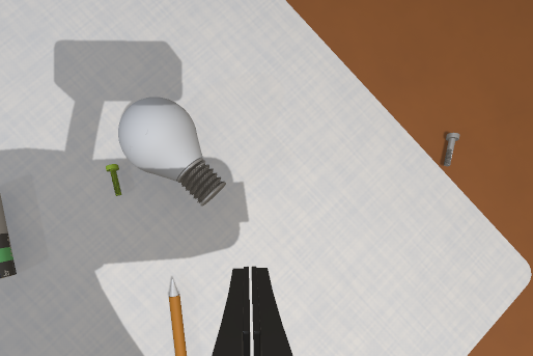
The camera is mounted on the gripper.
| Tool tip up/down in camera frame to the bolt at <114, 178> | up |
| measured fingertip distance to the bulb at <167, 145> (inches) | 4.1 |
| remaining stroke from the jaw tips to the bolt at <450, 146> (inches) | 5.7 |
